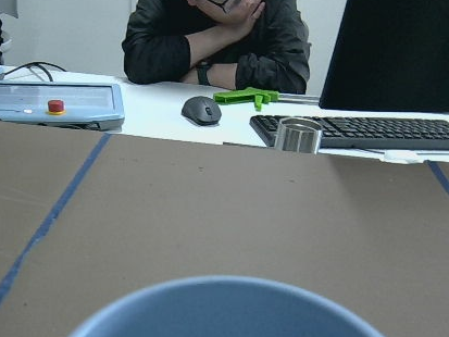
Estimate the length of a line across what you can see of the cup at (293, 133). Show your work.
Actual span: about 5.7 cm
Opposite edges: (276, 132), (321, 137)
Apparent span = sqrt((321 - 276)^2 + (137 - 132)^2) = 45 px
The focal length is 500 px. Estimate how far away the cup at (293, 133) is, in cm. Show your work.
Distance from the camera = focal length * actual span / apparent span = 500 * 5.7 / 45 = 63.3 cm
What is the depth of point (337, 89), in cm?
66.2
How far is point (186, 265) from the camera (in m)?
0.395
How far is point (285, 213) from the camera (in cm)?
48.4
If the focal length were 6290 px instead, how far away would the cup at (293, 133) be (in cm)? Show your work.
Distance from the camera = focal length * actual span / apparent span = 6290 * 5.7 / 45 = 796.7 cm
